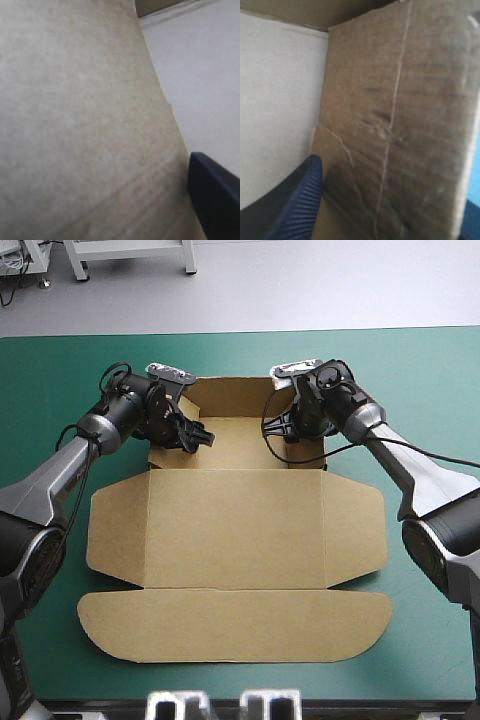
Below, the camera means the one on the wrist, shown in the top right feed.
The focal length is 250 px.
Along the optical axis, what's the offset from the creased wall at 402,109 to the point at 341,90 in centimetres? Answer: about 4.0 centimetres
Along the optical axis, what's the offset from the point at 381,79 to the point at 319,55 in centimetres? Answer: about 7.1 centimetres
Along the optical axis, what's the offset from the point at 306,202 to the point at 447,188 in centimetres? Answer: about -3.0 centimetres
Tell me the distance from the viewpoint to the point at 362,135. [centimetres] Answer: about 9.9 centimetres
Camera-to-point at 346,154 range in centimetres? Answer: about 10.9 centimetres
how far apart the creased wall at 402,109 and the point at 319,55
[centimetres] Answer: about 9.9 centimetres
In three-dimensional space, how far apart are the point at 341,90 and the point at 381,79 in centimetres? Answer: about 3.4 centimetres
